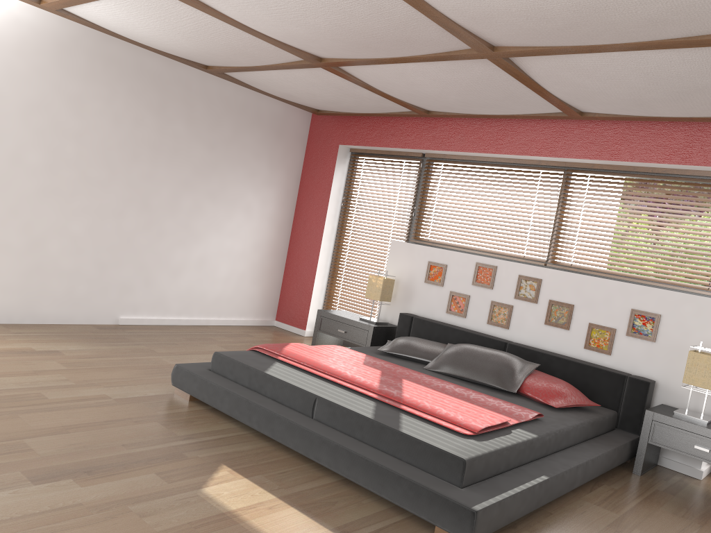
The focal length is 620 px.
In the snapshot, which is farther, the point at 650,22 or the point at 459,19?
the point at 459,19

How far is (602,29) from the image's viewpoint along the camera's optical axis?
2878 millimetres

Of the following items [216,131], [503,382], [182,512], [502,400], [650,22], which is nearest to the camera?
[182,512]

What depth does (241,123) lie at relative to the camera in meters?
6.20

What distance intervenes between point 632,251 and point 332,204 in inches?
122

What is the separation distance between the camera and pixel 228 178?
6203 millimetres

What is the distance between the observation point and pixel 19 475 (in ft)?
8.06

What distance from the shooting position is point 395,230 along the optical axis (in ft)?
20.5

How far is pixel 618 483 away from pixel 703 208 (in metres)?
2.11

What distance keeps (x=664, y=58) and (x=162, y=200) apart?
13.9 feet

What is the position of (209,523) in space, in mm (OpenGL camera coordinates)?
(-559, -985, -2357)

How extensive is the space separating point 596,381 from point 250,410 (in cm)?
252

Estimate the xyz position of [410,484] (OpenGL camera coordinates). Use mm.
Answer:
(239, -944, -2670)

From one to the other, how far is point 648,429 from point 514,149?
2496 millimetres

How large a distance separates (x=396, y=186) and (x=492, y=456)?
381 centimetres

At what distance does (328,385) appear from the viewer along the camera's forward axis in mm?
3529

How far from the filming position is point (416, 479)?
2.69 m

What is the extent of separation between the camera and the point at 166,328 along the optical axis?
19.0ft

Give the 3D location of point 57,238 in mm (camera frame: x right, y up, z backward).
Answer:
(-2438, 230, -5034)

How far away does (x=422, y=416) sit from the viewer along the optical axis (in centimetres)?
318

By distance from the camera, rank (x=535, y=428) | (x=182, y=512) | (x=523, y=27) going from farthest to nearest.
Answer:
1. (x=535, y=428)
2. (x=523, y=27)
3. (x=182, y=512)

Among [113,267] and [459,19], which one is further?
[113,267]
